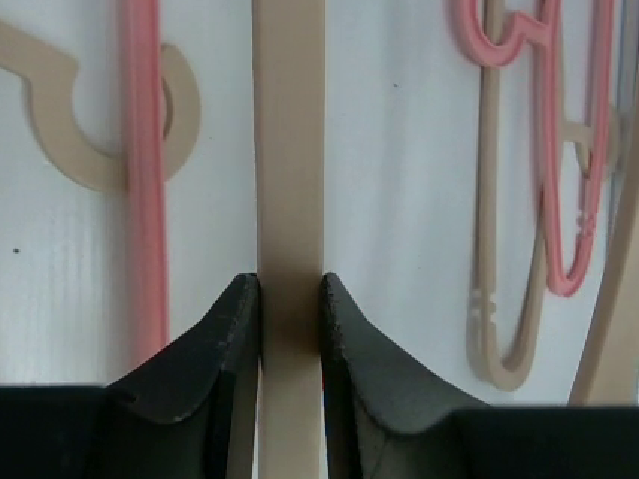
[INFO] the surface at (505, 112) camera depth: 0.454 metres.
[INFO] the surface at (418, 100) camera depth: 0.388 metres.
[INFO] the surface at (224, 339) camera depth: 0.100 metres.
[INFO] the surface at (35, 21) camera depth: 0.228 metres.
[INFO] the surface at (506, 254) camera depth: 0.470 metres.
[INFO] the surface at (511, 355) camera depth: 0.486 metres.
